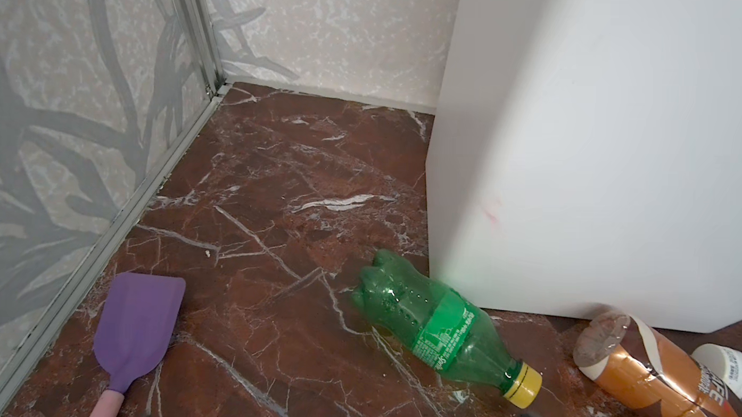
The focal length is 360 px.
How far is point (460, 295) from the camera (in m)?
0.301
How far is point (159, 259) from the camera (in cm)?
38.5
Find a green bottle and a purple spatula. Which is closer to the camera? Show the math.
Green bottle: pixel (435, 322), depth ~ 28.4 cm
Purple spatula: pixel (144, 298), depth ~ 33.6 cm
Comparison: 28.4 < 33.6
Closer to the camera: green bottle
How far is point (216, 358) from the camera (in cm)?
32.6
